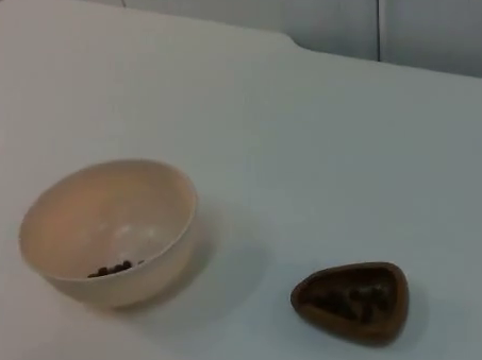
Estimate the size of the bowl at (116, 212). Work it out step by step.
Actual size ≈ 14.1 cm
Edges: (21, 227), (194, 238)
Size in pixels = √((194 - 21)² + (238 - 227)²) = 173 px
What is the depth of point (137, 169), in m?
0.581
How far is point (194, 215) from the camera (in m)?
0.523
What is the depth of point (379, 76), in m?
0.776
